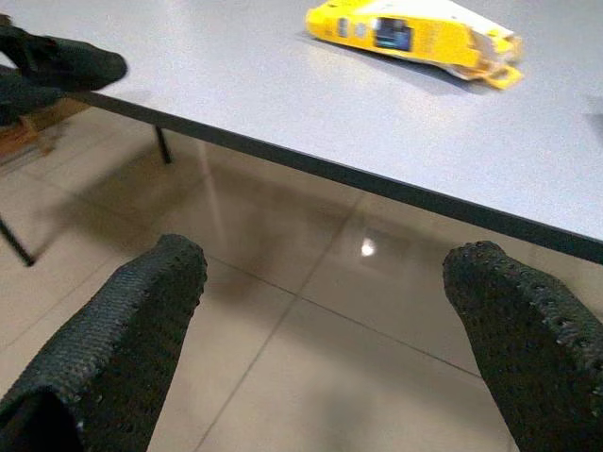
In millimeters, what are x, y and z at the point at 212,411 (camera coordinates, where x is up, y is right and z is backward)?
(-393, -188, -802)

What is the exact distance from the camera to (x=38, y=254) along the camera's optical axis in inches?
43.65

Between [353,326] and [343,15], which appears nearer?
[343,15]

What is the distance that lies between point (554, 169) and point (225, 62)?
0.32 m

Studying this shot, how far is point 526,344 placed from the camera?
0.07 metres

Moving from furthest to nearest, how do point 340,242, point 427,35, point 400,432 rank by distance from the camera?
point 340,242 → point 400,432 → point 427,35

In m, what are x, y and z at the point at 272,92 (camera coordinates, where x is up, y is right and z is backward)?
(0.123, -0.027, -0.347)

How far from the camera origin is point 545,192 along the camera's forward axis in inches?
9.78

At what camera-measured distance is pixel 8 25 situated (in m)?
0.21

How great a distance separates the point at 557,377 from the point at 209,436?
84.5cm

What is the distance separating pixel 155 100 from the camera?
0.33 metres

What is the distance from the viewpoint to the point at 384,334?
918 mm

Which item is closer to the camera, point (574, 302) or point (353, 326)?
point (574, 302)

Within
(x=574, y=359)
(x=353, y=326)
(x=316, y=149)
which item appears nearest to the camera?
(x=574, y=359)

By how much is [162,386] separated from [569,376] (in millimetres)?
73

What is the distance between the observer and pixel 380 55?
41.5 cm

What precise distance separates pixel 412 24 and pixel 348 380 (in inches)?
28.72

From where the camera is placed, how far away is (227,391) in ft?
2.73

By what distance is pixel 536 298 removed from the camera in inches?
2.73

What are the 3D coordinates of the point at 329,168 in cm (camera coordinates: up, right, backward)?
(4.2, 2.0, -27.3)

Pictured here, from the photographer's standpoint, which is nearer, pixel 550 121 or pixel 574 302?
pixel 574 302

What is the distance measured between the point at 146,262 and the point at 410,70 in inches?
14.93

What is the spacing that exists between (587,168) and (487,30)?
166 mm
